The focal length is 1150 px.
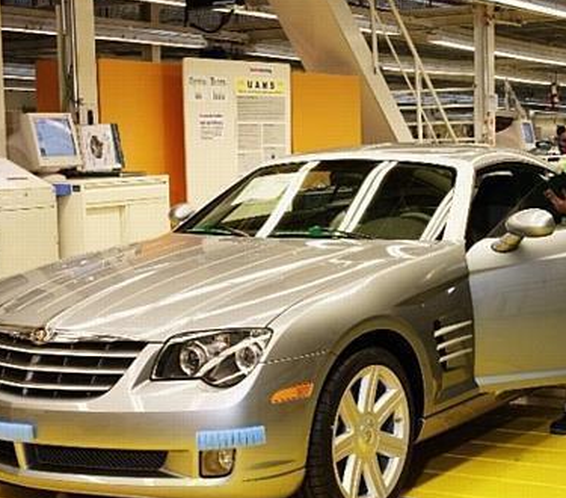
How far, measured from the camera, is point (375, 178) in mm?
5000

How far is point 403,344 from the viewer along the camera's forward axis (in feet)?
13.8

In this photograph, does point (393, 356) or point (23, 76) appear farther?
point (23, 76)

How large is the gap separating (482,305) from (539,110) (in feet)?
115

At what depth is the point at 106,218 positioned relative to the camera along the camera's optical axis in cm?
833

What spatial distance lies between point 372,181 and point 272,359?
4.98 feet

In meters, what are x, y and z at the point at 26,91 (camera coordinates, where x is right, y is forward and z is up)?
(-5.87, 26.83, 3.62)

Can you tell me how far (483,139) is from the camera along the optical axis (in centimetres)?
1528

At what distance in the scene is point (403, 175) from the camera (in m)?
4.96

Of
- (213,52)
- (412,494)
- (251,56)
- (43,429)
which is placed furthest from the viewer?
(251,56)

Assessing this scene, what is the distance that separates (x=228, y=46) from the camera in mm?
19051

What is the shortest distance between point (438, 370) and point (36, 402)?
1.48m

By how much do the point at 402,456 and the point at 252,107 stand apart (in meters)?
7.33

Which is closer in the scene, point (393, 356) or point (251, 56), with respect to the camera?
point (393, 356)

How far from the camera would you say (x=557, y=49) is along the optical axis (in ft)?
71.1

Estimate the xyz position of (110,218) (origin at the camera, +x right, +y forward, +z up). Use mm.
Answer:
(-1237, 8383, 223)

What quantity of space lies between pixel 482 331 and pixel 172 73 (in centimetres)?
666

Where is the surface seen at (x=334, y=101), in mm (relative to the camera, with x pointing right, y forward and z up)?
(548, 12285, 1570)

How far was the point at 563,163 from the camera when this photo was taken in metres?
5.46

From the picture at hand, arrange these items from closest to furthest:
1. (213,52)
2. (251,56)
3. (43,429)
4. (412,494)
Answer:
(43,429), (412,494), (213,52), (251,56)

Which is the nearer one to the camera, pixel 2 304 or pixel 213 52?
pixel 2 304

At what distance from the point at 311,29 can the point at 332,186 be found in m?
7.81

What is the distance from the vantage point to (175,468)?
371 cm
